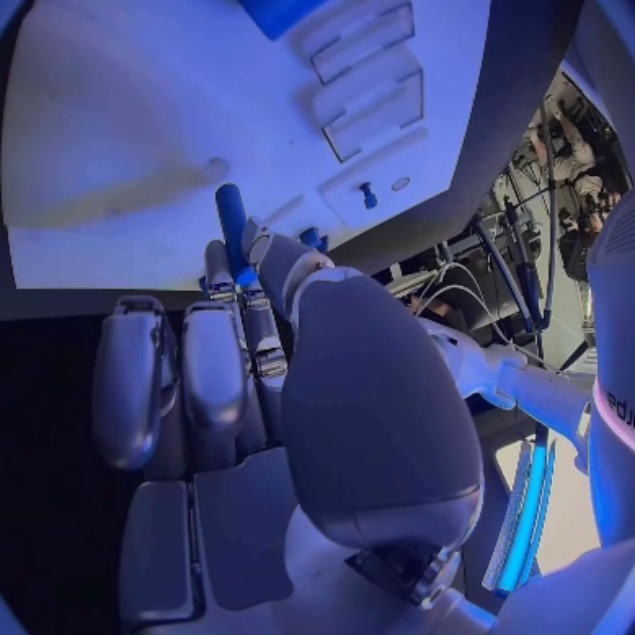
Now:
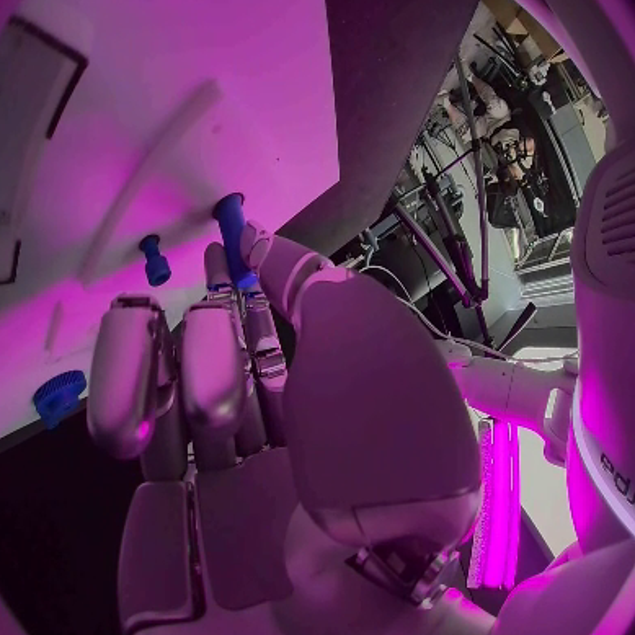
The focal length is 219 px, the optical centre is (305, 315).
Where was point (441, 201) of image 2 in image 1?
[519, 234]
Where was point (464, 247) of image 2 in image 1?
[533, 275]
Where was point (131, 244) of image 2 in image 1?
[358, 181]
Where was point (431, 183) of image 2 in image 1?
[511, 212]
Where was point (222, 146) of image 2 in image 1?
[415, 153]
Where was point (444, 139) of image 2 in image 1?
[529, 173]
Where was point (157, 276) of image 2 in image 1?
[372, 203]
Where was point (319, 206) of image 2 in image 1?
[431, 204]
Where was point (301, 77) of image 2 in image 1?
[452, 133]
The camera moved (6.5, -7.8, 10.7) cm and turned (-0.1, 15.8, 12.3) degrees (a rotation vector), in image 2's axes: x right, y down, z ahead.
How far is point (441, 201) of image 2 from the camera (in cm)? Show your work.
Match in image 1: (519, 234)
Lens distortion: too large to triangulate
Depth ≈ 55.4 cm
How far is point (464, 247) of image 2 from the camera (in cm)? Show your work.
Match in image 1: (533, 275)
Lens distortion: too large to triangulate
Depth ≈ 51.7 cm
